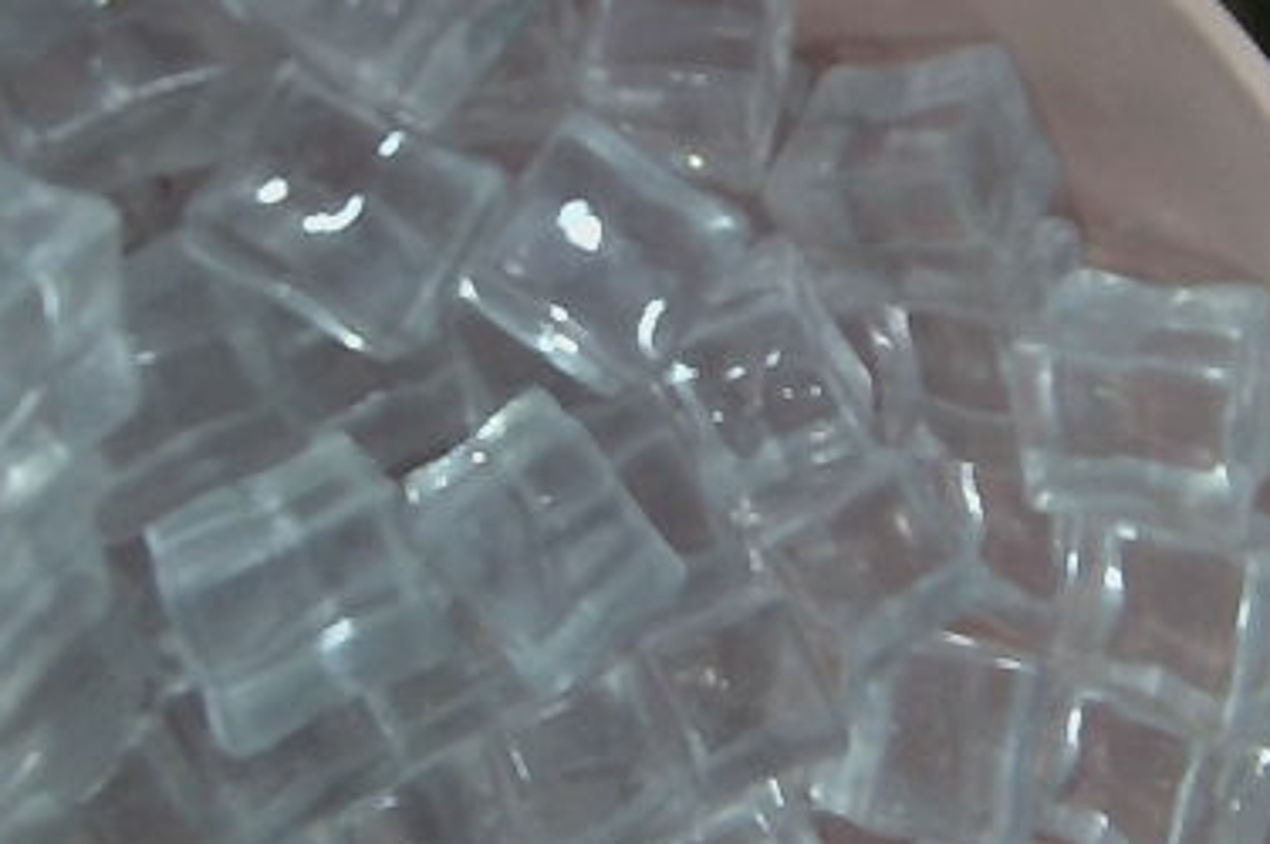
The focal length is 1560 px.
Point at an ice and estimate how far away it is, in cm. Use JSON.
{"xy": [694, 1], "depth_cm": 16.7}
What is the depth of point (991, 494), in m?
0.190
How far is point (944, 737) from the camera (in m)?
0.192
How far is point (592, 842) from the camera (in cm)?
18.6
